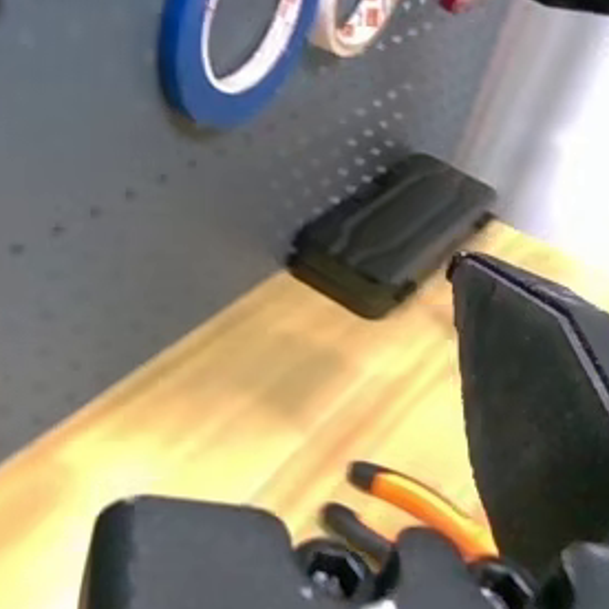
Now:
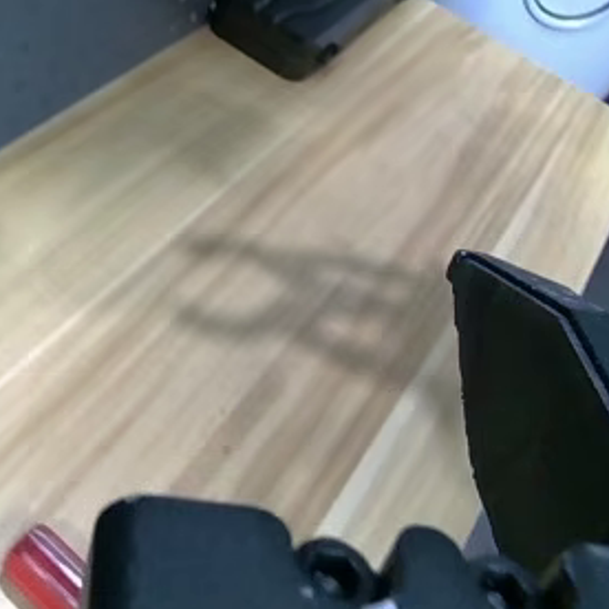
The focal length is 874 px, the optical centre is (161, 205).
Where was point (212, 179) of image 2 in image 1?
[295, 425]
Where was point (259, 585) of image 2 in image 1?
on the gripper
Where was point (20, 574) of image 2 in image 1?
out of view
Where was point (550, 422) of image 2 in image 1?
on the gripper
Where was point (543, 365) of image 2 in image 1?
on the gripper
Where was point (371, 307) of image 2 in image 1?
hidden
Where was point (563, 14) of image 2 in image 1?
out of view
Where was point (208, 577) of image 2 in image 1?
on the gripper
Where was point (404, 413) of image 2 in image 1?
out of view
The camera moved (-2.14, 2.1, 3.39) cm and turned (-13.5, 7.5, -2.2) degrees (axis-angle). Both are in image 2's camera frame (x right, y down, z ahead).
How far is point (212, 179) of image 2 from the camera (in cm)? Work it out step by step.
Match in image 1: (295, 425)
Lens distortion: small
Corrected for the turn = (295, 425) rotated by (13.5, -7.5, 2.2) degrees = (172, 216)
Shift in x = 172 - 212 = -40 px
Pixels from centre = 172 - 161 = 11 px
Depth = (focal length * move right - pixels from centre * move ahead) / shift = (874 * (-2.14) - 11 * 3.39) / (-40) = (-1870.36 - 37.29) / (-40) = -1907.65 / (-40) = 47.7 cm
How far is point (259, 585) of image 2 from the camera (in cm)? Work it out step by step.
Match in image 1: it moves with the camera, so can't triangulate
Estimated depth ≈ 6.1 cm
